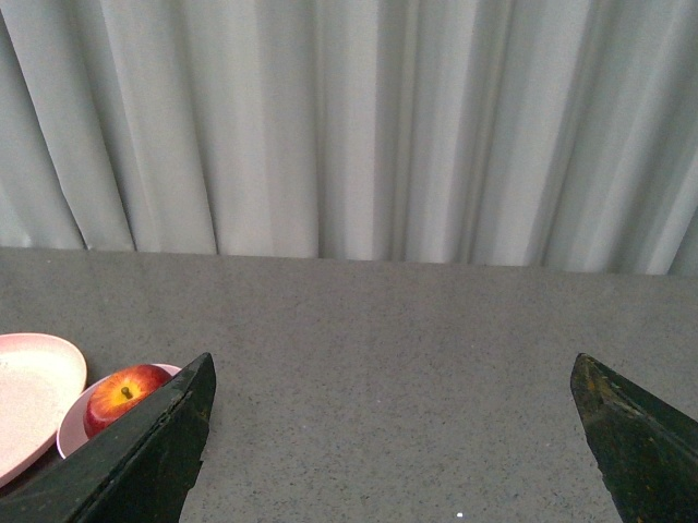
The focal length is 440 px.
gripper move toward the apple: left 20.6 centimetres / down 21.3 centimetres / forward 19.7 centimetres
